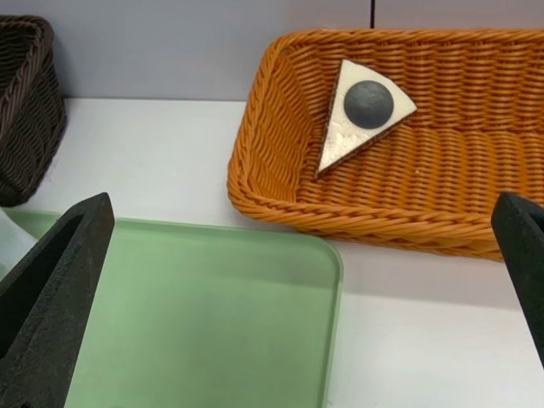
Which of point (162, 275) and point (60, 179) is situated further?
point (60, 179)

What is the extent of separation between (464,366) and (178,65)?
0.381m

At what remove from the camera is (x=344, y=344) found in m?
0.367

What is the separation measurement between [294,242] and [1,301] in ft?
1.122

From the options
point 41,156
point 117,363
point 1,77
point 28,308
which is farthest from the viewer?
point 1,77

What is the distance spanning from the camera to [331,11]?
1.413 feet

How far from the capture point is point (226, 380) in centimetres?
35.9

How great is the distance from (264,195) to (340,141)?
0.080 metres

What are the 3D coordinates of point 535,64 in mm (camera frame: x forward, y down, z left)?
(412, -113, -212)

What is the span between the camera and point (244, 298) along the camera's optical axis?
0.397 metres

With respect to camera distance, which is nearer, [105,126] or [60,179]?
[60,179]

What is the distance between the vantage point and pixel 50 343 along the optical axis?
8.0 cm

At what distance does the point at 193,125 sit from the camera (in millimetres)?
528

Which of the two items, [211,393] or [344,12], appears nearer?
[211,393]

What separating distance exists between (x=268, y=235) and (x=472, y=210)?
167 mm

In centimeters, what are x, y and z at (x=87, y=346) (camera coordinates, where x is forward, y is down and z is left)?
(39.0, 11.5, 14.9)

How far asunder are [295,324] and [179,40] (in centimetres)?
29.1

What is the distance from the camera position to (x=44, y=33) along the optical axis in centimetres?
47.2

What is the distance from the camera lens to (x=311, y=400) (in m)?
0.343

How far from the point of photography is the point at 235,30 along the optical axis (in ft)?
1.523

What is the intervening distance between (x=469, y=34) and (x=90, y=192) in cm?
37.1

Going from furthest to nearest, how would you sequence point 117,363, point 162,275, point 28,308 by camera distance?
point 162,275 > point 117,363 > point 28,308

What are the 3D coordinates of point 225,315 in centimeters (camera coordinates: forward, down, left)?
(39.1, 8.9, 3.7)
